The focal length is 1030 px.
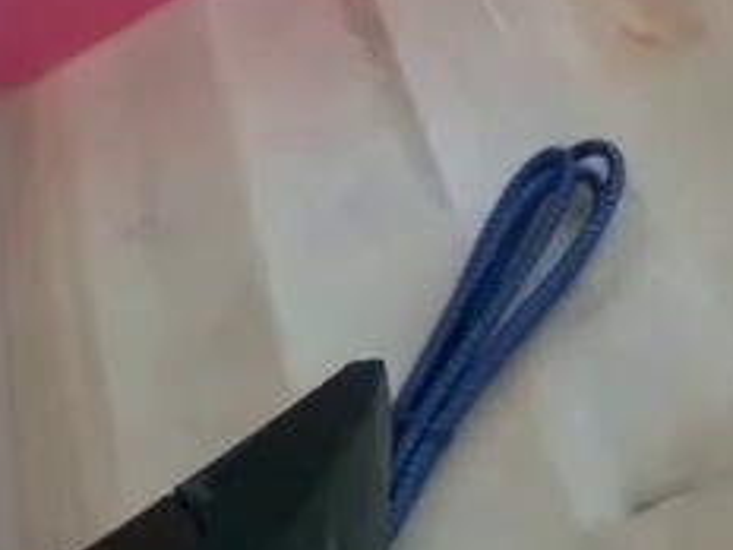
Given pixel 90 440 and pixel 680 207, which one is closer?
pixel 680 207

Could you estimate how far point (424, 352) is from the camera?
205 mm

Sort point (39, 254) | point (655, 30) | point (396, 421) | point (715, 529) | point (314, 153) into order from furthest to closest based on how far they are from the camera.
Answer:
point (39, 254)
point (314, 153)
point (655, 30)
point (396, 421)
point (715, 529)

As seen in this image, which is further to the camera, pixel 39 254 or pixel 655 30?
pixel 39 254

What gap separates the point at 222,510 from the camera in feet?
0.24

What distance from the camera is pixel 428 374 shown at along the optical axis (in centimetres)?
20.3

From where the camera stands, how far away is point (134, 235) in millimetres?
266

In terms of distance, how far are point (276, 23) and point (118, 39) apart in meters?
0.05

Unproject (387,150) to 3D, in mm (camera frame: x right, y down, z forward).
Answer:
(6, -30, 247)

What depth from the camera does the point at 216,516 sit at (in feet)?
0.24

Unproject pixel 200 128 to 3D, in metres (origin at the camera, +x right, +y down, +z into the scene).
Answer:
(-0.042, -0.039, 0.275)

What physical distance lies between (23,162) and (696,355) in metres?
0.19

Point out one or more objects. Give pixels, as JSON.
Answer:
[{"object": "purple-blue cord", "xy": [494, 305]}]

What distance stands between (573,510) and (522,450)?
0.02m

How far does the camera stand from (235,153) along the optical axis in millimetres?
266

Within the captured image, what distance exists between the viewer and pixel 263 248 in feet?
0.81

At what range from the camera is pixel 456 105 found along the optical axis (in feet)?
0.80

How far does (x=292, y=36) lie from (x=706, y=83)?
11.3 centimetres
